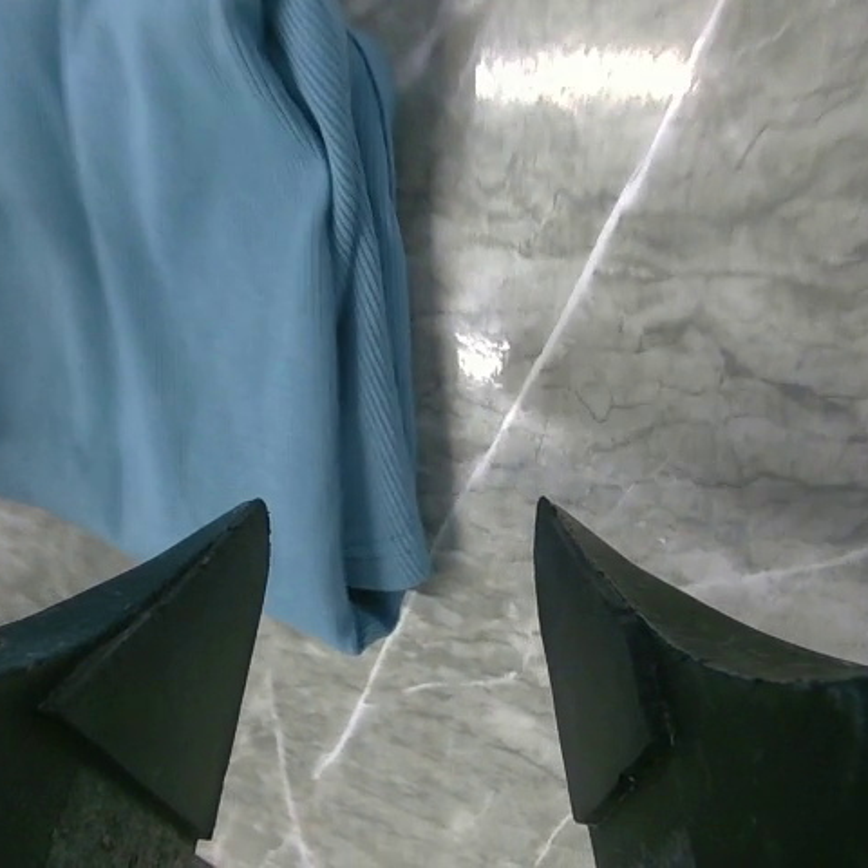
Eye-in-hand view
how far to the ribbed cloth @ (149, 181) from the fingertips
(in m) Round it. Format: JSON
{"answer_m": 0.11}
